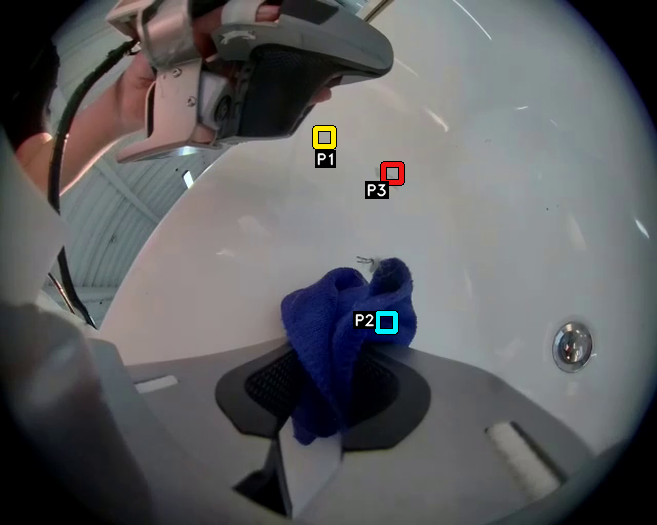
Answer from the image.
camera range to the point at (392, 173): 0.29 m
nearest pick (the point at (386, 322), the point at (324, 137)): the point at (386, 322)
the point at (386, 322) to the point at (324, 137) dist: 0.34 m
